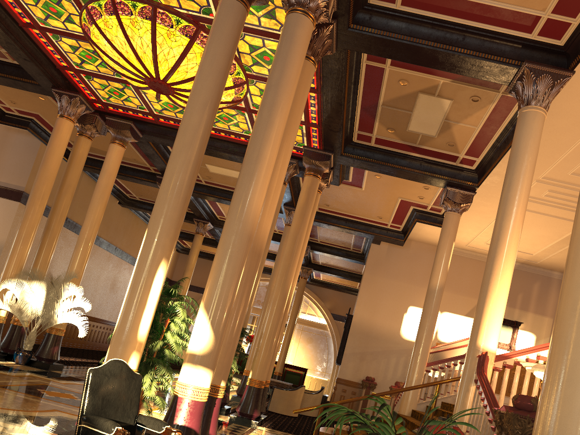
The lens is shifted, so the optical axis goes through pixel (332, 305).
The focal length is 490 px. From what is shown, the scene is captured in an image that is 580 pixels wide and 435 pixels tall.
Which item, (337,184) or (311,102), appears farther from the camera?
(337,184)

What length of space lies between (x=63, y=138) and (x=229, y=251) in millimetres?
7747

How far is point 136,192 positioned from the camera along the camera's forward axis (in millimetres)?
18556

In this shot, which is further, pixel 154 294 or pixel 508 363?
pixel 508 363

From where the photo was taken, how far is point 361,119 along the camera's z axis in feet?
30.9

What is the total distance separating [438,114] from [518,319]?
9.18 meters

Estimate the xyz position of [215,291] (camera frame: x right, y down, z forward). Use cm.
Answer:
(-122, -14, 529)

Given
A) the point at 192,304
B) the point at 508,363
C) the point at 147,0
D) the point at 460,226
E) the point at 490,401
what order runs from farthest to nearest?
the point at 192,304 → the point at 460,226 → the point at 147,0 → the point at 508,363 → the point at 490,401

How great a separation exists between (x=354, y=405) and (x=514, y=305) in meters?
6.02

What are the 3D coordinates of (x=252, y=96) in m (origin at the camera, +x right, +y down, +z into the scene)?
(-1.52, -4.05, 9.53)

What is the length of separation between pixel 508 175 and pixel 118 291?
62.7 feet

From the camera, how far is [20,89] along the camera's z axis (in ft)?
39.1

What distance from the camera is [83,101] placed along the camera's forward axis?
35.4ft

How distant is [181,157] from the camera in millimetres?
5501

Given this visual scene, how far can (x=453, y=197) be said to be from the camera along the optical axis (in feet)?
34.9

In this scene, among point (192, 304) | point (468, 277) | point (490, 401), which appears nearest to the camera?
point (490, 401)

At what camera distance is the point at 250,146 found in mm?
5552

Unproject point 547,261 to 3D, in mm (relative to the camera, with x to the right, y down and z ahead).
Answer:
(6742, -1352, 15188)

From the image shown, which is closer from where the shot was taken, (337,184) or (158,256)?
(158,256)

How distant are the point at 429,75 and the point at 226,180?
8.46 m

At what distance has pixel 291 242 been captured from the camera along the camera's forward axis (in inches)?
405

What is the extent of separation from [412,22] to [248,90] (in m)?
3.70

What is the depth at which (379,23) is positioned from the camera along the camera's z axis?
6.62 meters
